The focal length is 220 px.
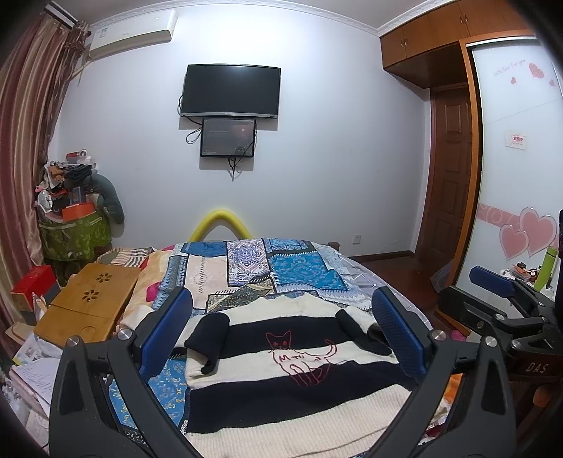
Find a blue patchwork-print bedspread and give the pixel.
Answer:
[302,271]

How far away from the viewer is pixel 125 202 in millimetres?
1434

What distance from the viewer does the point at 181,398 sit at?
0.259m

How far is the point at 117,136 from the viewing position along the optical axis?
1269mm

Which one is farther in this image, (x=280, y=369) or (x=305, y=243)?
(x=305, y=243)

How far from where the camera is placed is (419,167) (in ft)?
6.639

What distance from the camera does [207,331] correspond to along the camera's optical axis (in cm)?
38.8

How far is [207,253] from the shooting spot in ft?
3.042

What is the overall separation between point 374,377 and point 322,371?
0.089 meters

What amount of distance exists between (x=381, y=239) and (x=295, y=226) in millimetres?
1024

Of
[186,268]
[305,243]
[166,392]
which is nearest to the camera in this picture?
[166,392]

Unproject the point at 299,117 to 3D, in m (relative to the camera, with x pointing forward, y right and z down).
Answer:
(1.593, 0.142, -0.889)

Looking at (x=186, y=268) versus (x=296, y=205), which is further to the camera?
(x=296, y=205)

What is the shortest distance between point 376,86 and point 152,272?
2.298 m

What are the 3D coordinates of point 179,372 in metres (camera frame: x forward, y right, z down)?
(0.325, -0.205, 0.291)

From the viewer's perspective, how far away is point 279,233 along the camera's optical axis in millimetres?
1847

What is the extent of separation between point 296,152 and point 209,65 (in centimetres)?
101.7

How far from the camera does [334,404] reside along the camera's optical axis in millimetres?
219
